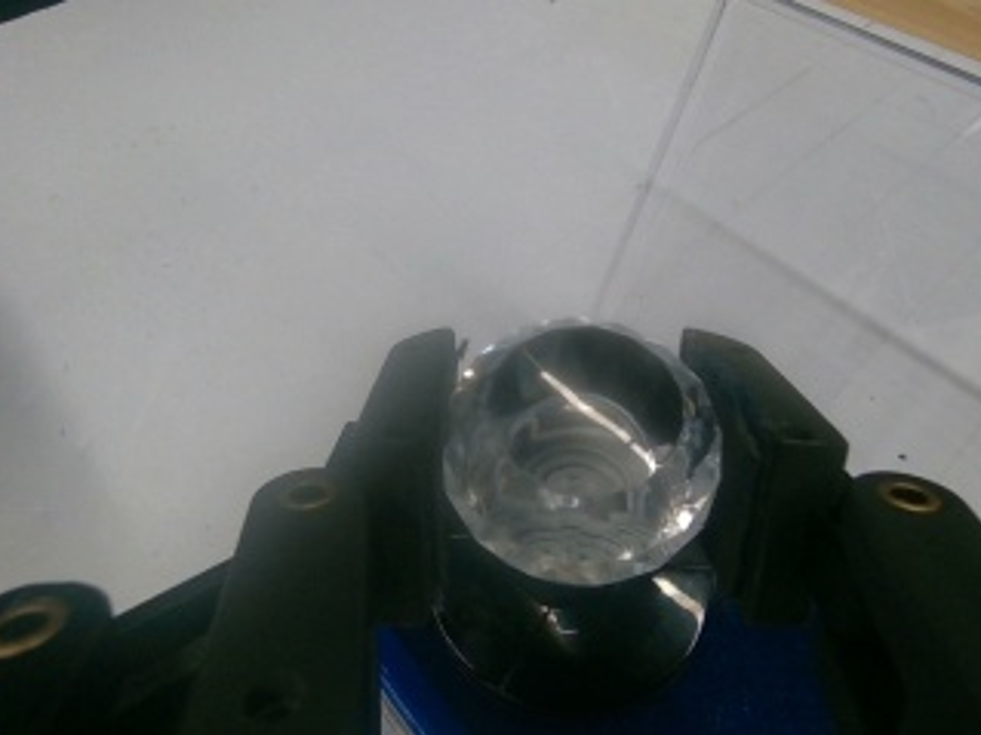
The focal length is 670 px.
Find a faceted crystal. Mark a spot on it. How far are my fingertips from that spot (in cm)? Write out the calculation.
Where the fingertips would meet: at (564, 420), depth: about 11.2 cm
Faceted crystal: at (582, 447), depth: about 8.7 cm
Ahead = object depth - fingertip depth = 8.7 - 11.2 = -2.5 cm
Right of the fingertips: about 0.0 cm
Down from the fingertips: about 0.2 cm
Distance = sqrt(ahead^2 + right^2 + down^2) = sqrt((-2.5)^2 + 0.0^2 + 0.2^2) = 2.5 cm
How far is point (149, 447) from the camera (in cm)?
17.0
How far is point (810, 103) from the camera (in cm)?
24.8
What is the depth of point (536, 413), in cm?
8.9
